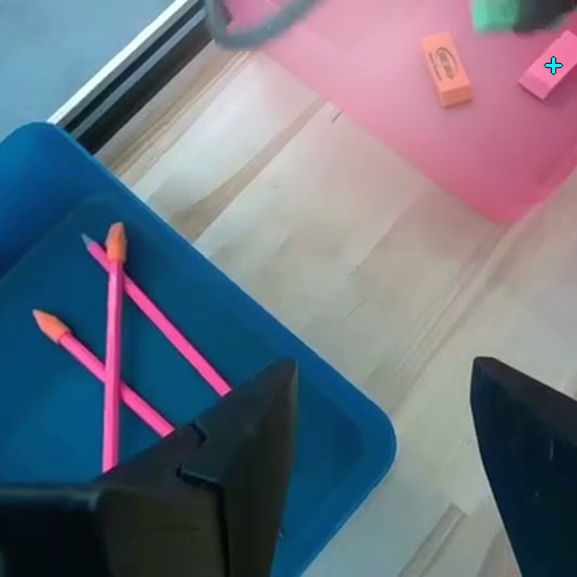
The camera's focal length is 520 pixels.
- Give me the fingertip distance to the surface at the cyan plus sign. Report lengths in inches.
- 12.2 inches
